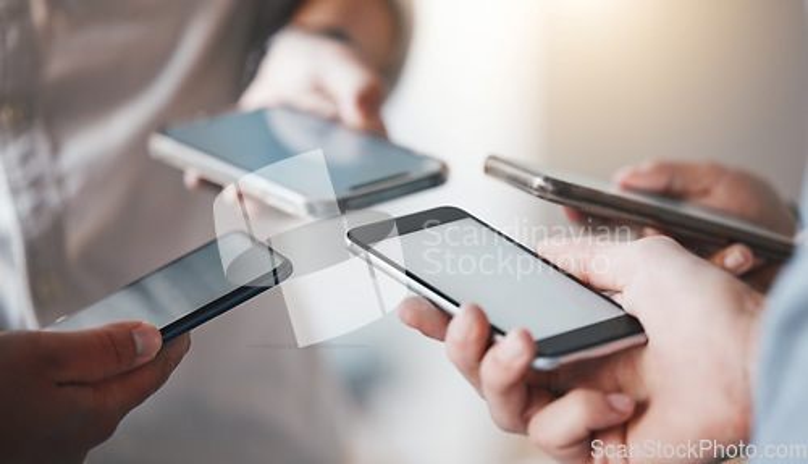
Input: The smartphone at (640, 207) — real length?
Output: 5.4 inches
